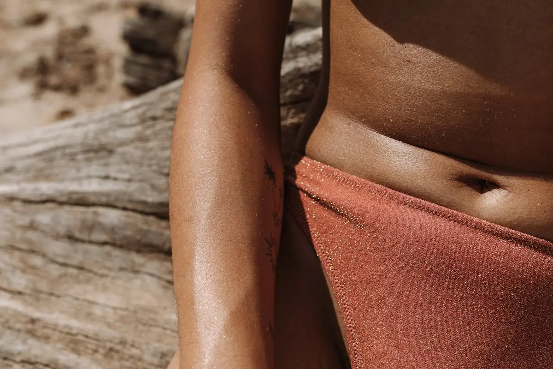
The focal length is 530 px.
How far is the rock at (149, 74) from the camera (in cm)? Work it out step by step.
Edge pixels: (122, 74), (176, 74)
Actual span ≈ 25.1 cm
Span in the image = 176 − 122 = 54 px
Distance from the camera = focal length × actual span ÷ span in the image = 530 × 25.1 ÷ 54 = 246.4 cm
